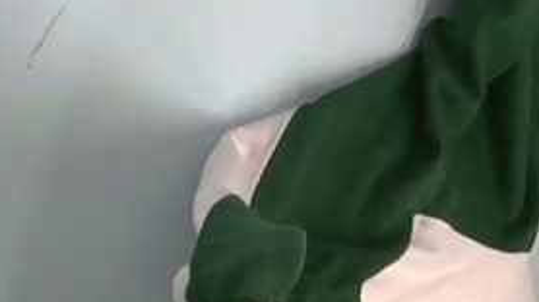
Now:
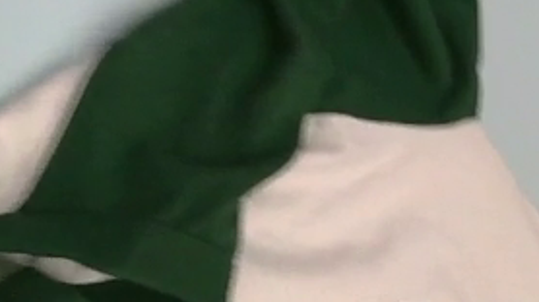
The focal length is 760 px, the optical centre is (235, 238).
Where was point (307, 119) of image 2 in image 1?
[417, 217]
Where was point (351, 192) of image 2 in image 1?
[428, 290]
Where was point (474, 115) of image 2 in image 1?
[528, 250]
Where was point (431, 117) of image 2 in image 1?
[497, 241]
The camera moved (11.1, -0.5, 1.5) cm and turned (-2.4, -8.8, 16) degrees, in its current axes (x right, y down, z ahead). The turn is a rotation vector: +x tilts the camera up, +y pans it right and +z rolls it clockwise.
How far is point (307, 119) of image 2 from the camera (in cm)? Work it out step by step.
In image 1: (417, 217)
Lens distortion: small
Without the rotation = (417, 217) rotated by (2.4, 8.8, -16) degrees = (527, 115)
Disparity in x = 527 - 307 = 220 px
Pixels from centre = 527 - 235 = 292 px
Depth = (focal length * move right - pixels from centre * move ahead) / disparity = (760 * 11.1 - 292 * 1.5) / 220 = (8436 - 438) / 220 = 7998 / 220 = 36.4 cm
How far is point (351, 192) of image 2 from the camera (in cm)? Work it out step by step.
In image 1: (428, 290)
Lens distortion: small
Without the rotation = (428, 290) rotated by (2.4, 8.8, -16) degrees = (560, 185)
Disparity in x = 560 - 351 = 209 px
Pixels from centre = 560 - 235 = 325 px
Depth = (focal length * move right - pixels from centre * move ahead) / disparity = (760 * 11.1 - 325 * 1.5) / 209 = (8436 - 487.5) / 209 = 7948.5 / 209 = 38.0 cm
